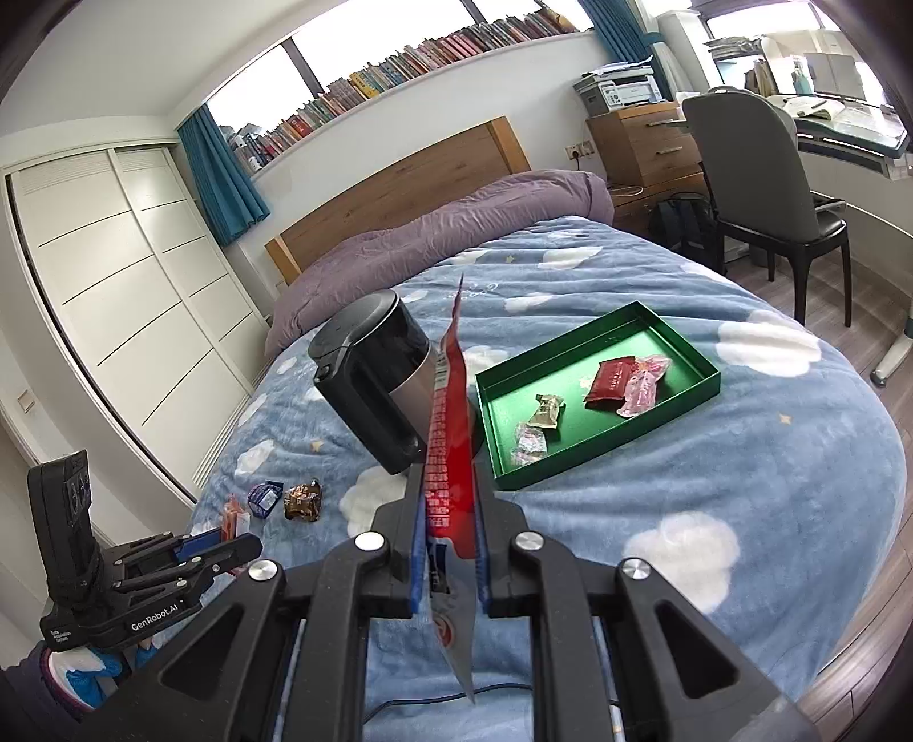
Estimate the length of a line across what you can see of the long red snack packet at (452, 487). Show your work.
Physical span ≈ 1.5 cm
Opposite edges: (424, 489), (474, 487)
Apparent span = √((474 - 424)² + (489 - 487)²) = 50 px
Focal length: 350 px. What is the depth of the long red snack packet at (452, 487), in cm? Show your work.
Depth = focal length · physical span / apparent span = 350 · 1.5 / 50 = 10.5 cm
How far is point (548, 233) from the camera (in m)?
1.08
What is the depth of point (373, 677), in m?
0.26
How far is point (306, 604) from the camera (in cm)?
5.9
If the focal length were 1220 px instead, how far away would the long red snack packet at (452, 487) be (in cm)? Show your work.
Depth = focal length · physical span / apparent span = 1220 · 1.5 / 50 = 36.6 cm
